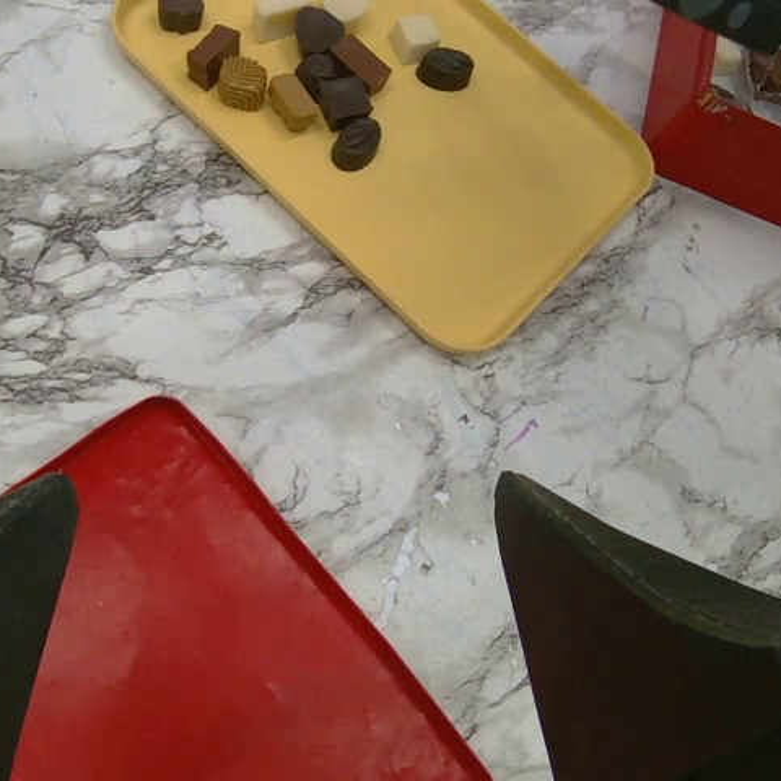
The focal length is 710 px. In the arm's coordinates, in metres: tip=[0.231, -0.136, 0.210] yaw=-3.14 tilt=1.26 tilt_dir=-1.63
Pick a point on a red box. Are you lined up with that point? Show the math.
Red box: pixel (773, 171)
Going straight down, the gripper lands at: (224, 593)
Error right in the picture ≈ 0.330 m
Error up in the picture ≈ 0.257 m
Picture right, in the arm's axes = (cos(yaw), sin(yaw)) = (cos(-3.14), sin(-3.14)) = (-1.000, -0.002)
Picture up, in the arm's axes = (-sin(yaw), cos(yaw)) = (0.002, -1.000)
Move = error right × picture right + error up × picture up = 0.330 × (-1.000, -0.002) + 0.257 × (0.002, -1.000) = (-0.329, -0.258) m
Goal = tip + move = (0.231, -0.136) + (-0.329, -0.258) = (-0.098, -0.394) m
Length of the move = √((-0.329)² + (-0.258)²) = 0.418 m
Lined up (within 0.02 m)? 0.418 ≥ 0.02, so no
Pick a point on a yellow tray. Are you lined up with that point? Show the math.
Yellow tray: pixel (510, 171)
Going straight down, the gripper lands at: (224, 593)
Error right in the picture ≈ 0.167 m
Error up in the picture ≈ 0.260 m
Picture right, in the arm's axes = (cos(yaw), sin(yaw)) = (cos(-3.14), sin(-3.14)) = (-1.000, -0.002)
Picture up, in the arm's axes = (-sin(yaw), cos(yaw)) = (0.002, -1.000)
Move = error right × picture right + error up × picture up = 0.167 × (-1.000, -0.002) + 0.260 × (0.002, -1.000) = (-0.166, -0.260) m
Goal = tip + move = (0.231, -0.136) + (-0.166, -0.260) = (0.065, -0.396) m
Length of the move = √((-0.166)² + (-0.260)²) = 0.308 m
Lined up (within 0.02 m)? 0.308 ≥ 0.02, so no
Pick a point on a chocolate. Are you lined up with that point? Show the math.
Chocolate: pixel (446, 65)
Going straight down, the gripper lands at: (224, 593)
Error right in the picture ≈ 0.124 m
Error up in the picture ≈ 0.322 m
Picture right, in the arm's axes = (cos(yaw), sin(yaw)) = (cos(-3.14), sin(-3.14)) = (-1.000, -0.002)
Picture up, in the arm's axes = (-sin(yaw), cos(yaw)) = (0.002, -1.000)
Move = error right × picture right + error up × picture up = 0.124 × (-1.000, -0.002) + 0.322 × (0.002, -1.000) = (-0.123, -0.322) m
Goal = tip + move = (0.231, -0.136) + (-0.123, -0.322) = (0.108, -0.458) m
Length of the move = √((-0.123)² + (-0.322)²) = 0.345 m
Lined up (within 0.02 m)? 0.345 ≥ 0.02, so no
